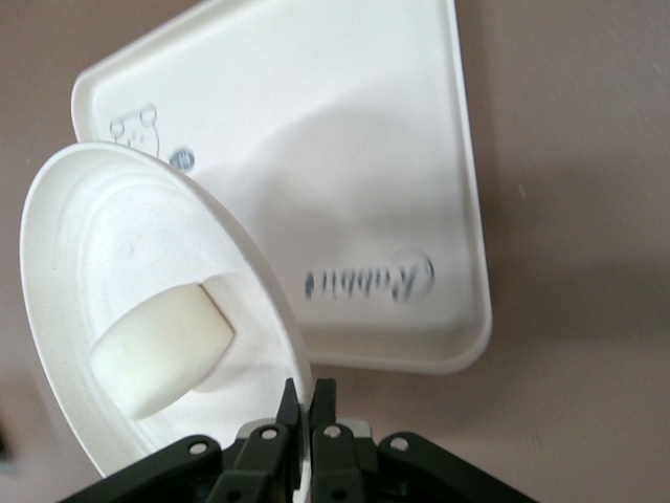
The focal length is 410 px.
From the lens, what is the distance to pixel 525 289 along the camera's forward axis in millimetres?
198

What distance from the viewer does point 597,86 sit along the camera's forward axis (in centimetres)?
16.6

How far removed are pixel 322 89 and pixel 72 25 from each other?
248 millimetres

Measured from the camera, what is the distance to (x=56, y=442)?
0.562 m

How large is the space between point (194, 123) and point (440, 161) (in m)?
0.172

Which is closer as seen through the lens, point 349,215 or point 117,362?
point 117,362

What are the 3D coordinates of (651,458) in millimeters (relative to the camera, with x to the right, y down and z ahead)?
(147, 96, 189)

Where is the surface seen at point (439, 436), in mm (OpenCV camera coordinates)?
(61, 110, 242)

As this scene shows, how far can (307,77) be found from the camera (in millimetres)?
225

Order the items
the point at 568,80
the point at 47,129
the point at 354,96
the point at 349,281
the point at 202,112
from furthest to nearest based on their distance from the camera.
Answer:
the point at 47,129 > the point at 202,112 > the point at 349,281 > the point at 354,96 > the point at 568,80

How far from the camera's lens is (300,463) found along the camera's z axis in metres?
0.133

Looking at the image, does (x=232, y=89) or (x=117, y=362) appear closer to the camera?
(x=117, y=362)

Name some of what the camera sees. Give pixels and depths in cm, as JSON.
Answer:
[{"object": "tray", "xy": [345, 135], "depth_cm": 22.1}, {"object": "bun", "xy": [158, 352], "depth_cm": 18.2}]

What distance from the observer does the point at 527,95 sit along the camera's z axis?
0.179 m

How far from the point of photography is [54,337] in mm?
220

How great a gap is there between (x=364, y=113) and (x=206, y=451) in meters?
0.171

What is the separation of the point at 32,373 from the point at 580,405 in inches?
25.32

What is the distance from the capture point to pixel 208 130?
0.885 feet
